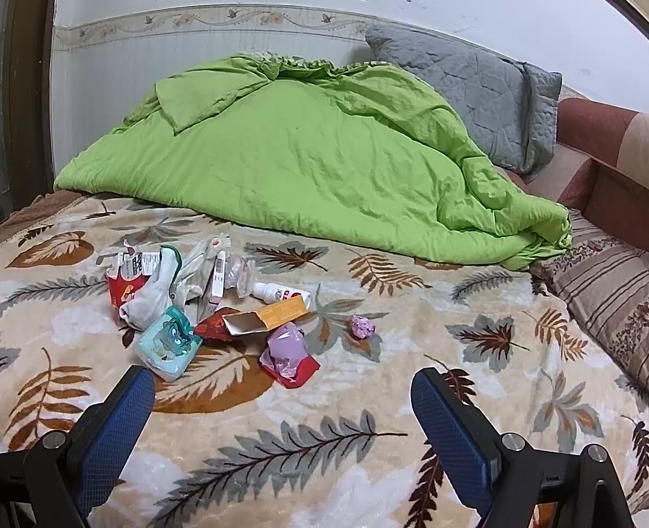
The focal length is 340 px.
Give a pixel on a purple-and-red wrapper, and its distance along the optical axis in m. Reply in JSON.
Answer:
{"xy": [290, 354], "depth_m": 0.343}

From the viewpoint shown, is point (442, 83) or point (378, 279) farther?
point (442, 83)

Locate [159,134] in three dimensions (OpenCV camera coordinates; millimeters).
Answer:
(-380, -310, 687)

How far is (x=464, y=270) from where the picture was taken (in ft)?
2.247

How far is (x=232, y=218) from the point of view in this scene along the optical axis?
67.7 centimetres

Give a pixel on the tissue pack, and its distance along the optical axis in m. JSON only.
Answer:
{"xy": [171, 343], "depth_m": 0.309}

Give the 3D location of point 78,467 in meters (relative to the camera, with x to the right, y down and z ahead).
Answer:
(-0.056, 0.048, 0.052)

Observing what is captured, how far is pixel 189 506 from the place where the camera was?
0.201 meters

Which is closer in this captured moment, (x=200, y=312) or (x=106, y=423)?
(x=106, y=423)

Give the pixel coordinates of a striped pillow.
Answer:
[648,313]

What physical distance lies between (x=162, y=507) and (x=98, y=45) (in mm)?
1363

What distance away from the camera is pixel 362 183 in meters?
0.752

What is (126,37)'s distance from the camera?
2.744ft

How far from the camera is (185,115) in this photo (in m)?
0.699

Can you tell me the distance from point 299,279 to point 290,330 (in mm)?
176

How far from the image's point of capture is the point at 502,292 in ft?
2.027

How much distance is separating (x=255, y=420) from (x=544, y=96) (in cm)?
111.0

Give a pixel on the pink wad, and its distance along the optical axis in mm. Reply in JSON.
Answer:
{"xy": [364, 328], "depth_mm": 427}

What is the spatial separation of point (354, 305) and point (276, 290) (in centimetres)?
12.1

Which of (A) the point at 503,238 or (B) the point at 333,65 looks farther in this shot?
(B) the point at 333,65

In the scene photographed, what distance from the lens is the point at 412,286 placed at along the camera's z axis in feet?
1.774
